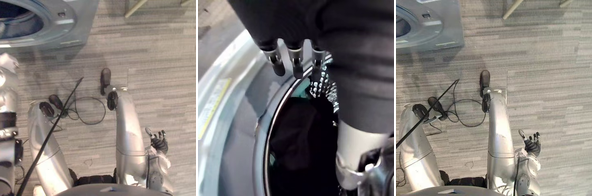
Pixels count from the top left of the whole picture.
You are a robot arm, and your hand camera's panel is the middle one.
**Question:** Order the spot at pixel (371, 85) and the spot at pixel (352, 186) by distance to the camera: which is closest?
**Answer:** The spot at pixel (371, 85).

**Question:** Along the viewing direction, how far away is the spot at pixel (309, 10)? Roughly is fine. Don't use digits.
**Answer:** Five centimetres.

**Question:** Find the depth of the spot at pixel (340, 170). Roughly is fine. Don't use digits.
**Answer:** Ten centimetres.

**Question:** Estimate the real-world distance between the spot at pixel (352, 186) and the spot at pixel (369, 152). Roughly is fine. Don't use digits.
**Answer:** Seven centimetres.

